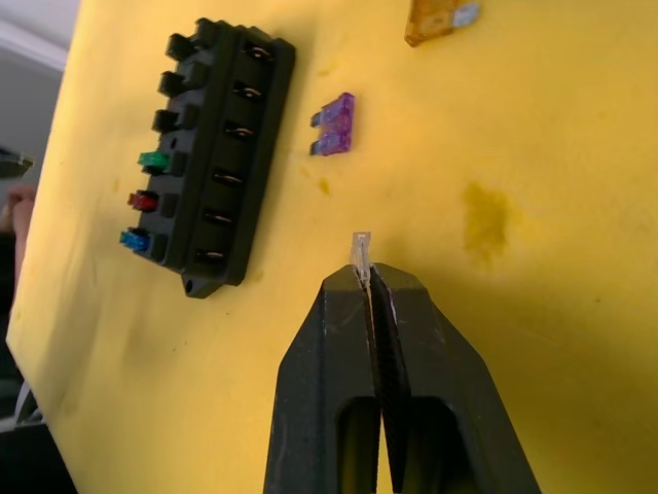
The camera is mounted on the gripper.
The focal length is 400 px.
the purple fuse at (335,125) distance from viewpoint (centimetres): 13
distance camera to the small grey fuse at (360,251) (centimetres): 11
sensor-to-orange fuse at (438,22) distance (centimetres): 11
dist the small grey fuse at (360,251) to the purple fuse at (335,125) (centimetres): 5
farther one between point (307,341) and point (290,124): point (290,124)
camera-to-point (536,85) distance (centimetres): 9
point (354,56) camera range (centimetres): 13
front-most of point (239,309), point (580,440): point (580,440)
